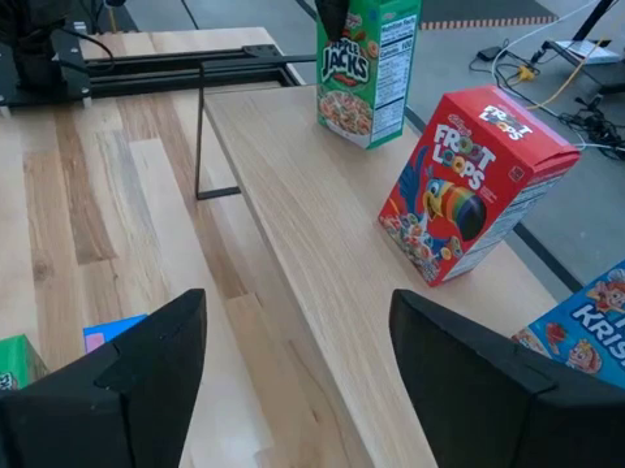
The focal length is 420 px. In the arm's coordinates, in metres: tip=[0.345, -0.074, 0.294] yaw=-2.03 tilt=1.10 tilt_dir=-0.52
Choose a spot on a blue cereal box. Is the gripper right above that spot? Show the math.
Blue cereal box: pixel (604, 332)
Spot straight below the gripper: below the picture
Offset right in the picture ≈ 0.168 m
Offset up in the picture ≈ 0.044 m
Picture right, in the arm's axes = (cos(yaw), sin(yaw)) = (cos(-2.03), sin(-2.03)) = (-0.443, -0.896)
Picture up, in the arm's axes = (-sin(yaw), cos(yaw)) = (0.896, -0.443)
Move = offset right × picture right + offset up × picture up = 0.168 × (-0.443, -0.896) + 0.044 × (0.896, -0.443) = (-0.035, -0.170) m
Goal = tip + move = (0.345, -0.074) + (-0.035, -0.170) = (0.310, -0.244) m
Distance to move = √((-0.035)² + (-0.170)²) = 0.174 m
Lined up (within 0.02 m)? 0.174 ≥ 0.02, so no
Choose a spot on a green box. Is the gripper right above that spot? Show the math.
Green box: pixel (365, 63)
Spot straight below the gripper: below the picture
Offset right in the picture ≈ 0.076 m
Offset up in the picture ≈ 0.265 m
Picture right, in the arm's axes = (cos(yaw), sin(yaw)) = (cos(-2.03), sin(-2.03)) = (-0.443, -0.896)
Picture up, in the arm's axes = (-sin(yaw), cos(yaw)) = (0.896, -0.443)
Move = offset right × picture right + offset up × picture up = 0.076 × (-0.443, -0.896) + 0.265 × (0.896, -0.443) = (0.204, -0.185) m
Goal = tip + move = (0.345, -0.074) + (0.204, -0.185) = (0.549, -0.259) m
Distance to move = √(0.204² + (-0.185)²) = 0.275 m
Lined up (within 0.02 m)? 0.275 ≥ 0.02, so no
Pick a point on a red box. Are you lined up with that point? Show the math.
Red box: pixel (488, 160)
Spot straight below the gripper: below the picture
Offset right in the picture ≈ 0.123 m
Offset up in the picture ≈ 0.132 m
Picture right, in the arm's axes = (cos(yaw), sin(yaw)) = (cos(-2.03), sin(-2.03)) = (-0.443, -0.896)
Picture up, in the arm's axes = (-sin(yaw), cos(yaw)) = (0.896, -0.443)
Move = offset right × picture right + offset up × picture up = 0.123 × (-0.443, -0.896) + 0.132 × (0.896, -0.443) = (0.064, -0.169) m
Goal = tip + move = (0.345, -0.074) + (0.064, -0.169) = (0.409, -0.243) m
Distance to move = √(0.064² + (-0.169)²) = 0.181 m
Lined up (within 0.02 m)? 0.181 ≥ 0.02, so no
